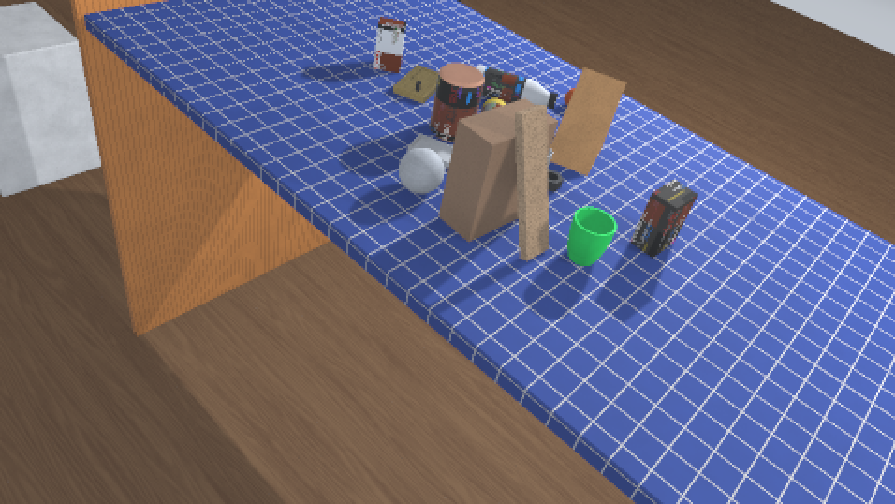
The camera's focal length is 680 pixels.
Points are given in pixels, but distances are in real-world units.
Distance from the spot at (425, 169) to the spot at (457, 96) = 167 mm
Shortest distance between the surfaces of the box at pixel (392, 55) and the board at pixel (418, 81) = 21 mm
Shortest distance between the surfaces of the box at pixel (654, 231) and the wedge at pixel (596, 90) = 142 mm
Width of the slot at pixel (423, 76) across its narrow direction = 30 mm
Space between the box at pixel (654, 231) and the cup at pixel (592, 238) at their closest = 64 mm
